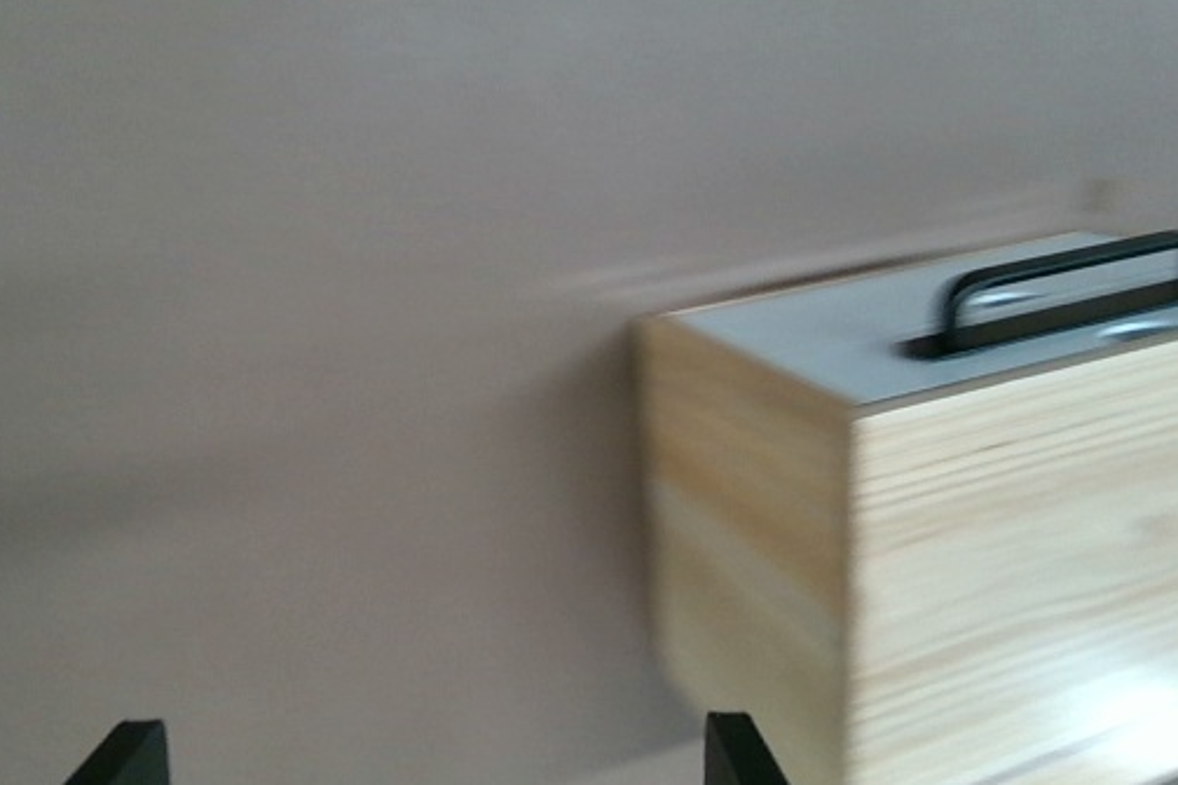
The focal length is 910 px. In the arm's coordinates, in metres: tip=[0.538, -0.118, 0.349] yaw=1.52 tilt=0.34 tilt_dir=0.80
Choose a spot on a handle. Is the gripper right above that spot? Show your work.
Handle: pixel (947, 343)
Going straight down, the gripper lands at: (308, 315)
Gap right in the picture ≈ 0.277 m
Gap up in the picture ≈ -0.001 m
Picture right, in the arm's axes = (cos(yaw), sin(yaw)) = (cos(1.52), sin(1.52)) = (0.051, 0.999)
Picture up, in the arm's axes = (-sin(yaw), cos(yaw)) = (-0.999, 0.051)
Move = gap right × picture right + gap up × picture up = 0.277 × (0.051, 0.999) + (-0.001) × (-0.999, 0.051) = (0.015, 0.277) m
New position = tip + move = (0.538, -0.118) + (0.015, 0.277) = (0.553, 0.159) m
Distance to move = √(0.015² + 0.277²) = 0.277 m
Lined up (within 0.02 m)? 0.277 ≥ 0.02, so no
